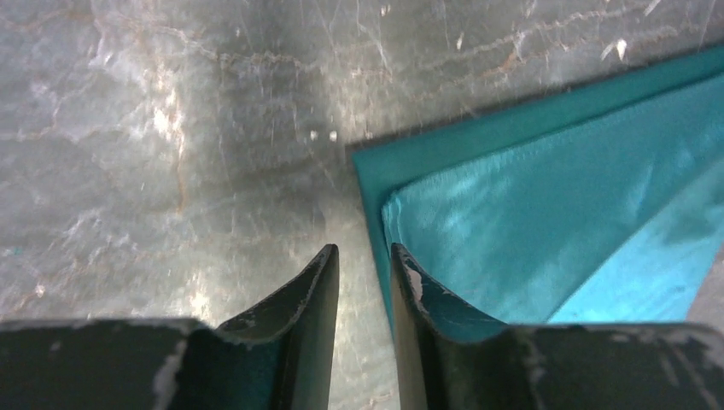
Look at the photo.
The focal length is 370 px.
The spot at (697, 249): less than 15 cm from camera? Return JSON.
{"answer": false}
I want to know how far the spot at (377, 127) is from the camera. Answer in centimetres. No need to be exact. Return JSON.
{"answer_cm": 14}
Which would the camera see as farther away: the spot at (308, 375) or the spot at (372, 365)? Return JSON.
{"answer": "spot at (372, 365)"}
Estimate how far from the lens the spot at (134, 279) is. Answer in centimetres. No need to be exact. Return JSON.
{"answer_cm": 14}
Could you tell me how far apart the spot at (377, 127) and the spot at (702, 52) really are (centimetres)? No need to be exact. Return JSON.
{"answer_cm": 15}
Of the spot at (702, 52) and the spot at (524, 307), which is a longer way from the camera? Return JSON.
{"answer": "spot at (524, 307)"}
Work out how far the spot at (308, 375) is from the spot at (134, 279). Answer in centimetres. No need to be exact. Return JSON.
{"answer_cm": 11}
